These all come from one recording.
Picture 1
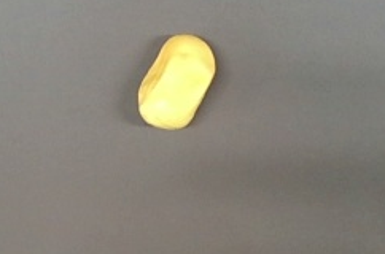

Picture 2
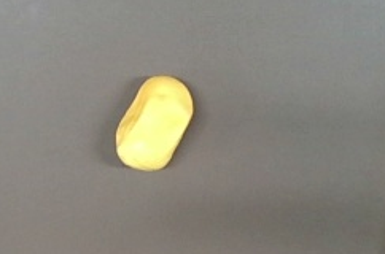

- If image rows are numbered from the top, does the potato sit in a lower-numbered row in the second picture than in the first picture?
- no
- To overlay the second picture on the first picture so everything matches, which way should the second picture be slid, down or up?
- up
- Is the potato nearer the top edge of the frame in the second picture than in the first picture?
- no
